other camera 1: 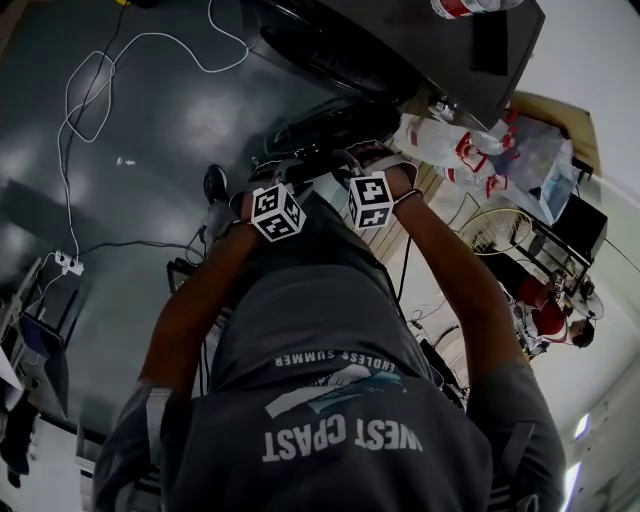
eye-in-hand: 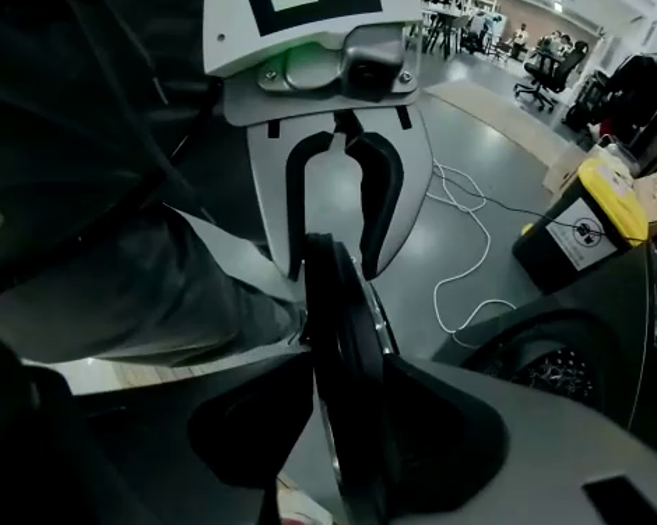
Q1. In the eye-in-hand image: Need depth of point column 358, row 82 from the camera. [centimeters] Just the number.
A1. 7.9

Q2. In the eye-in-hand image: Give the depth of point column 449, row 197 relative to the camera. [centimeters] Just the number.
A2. 102.3

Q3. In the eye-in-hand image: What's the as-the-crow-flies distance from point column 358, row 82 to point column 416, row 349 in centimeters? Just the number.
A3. 86.6

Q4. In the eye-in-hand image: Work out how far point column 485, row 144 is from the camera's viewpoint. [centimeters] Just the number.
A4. 120.4

